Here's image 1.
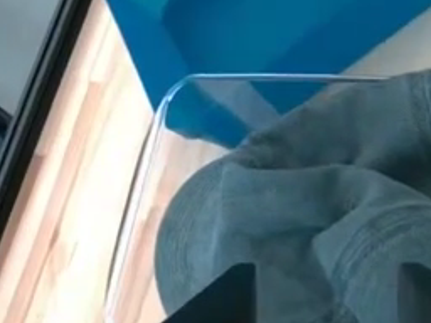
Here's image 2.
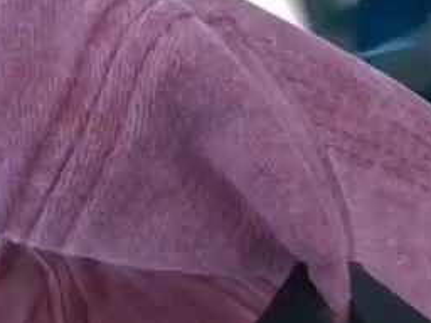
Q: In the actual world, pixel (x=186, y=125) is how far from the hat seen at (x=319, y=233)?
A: approx. 34 mm
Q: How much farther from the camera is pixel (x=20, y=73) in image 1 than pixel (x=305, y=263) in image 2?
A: 2009 mm
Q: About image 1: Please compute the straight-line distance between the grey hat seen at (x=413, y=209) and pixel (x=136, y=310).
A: approx. 288 mm
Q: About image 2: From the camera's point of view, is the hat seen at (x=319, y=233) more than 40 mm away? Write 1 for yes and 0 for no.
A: 1
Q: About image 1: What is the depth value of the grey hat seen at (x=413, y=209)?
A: approx. 168 mm
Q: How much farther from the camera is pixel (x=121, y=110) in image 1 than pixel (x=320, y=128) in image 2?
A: 372 mm
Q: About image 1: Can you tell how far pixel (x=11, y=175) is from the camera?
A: approx. 520 mm
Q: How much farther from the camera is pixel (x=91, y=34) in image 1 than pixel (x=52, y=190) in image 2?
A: 416 mm
